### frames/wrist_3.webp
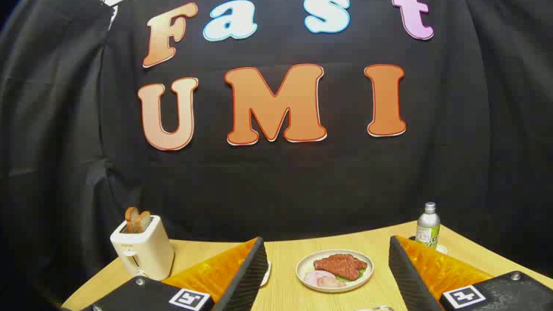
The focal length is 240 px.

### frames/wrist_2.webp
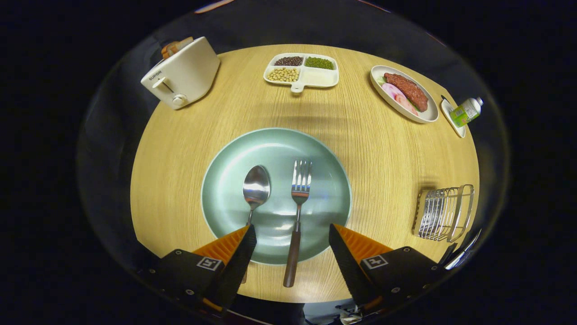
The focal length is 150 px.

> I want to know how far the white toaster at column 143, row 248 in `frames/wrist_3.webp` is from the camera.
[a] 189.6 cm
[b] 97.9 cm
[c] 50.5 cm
c
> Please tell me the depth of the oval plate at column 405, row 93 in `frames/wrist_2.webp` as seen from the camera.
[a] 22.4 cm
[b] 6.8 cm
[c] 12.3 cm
a
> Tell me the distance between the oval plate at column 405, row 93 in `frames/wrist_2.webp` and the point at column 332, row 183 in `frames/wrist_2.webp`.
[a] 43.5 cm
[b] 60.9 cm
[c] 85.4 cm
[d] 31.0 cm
d
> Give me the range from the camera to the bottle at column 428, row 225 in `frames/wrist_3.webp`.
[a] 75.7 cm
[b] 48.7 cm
b
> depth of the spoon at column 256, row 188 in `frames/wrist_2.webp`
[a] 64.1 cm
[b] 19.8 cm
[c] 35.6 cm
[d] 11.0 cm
b
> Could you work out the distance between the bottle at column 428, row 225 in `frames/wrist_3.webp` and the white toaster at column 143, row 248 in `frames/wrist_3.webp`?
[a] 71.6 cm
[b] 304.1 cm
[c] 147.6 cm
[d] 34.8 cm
a
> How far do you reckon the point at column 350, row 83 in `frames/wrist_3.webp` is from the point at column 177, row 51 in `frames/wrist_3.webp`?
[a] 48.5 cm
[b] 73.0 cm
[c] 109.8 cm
b
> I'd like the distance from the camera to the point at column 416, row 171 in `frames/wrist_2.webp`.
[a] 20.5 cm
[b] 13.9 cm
a
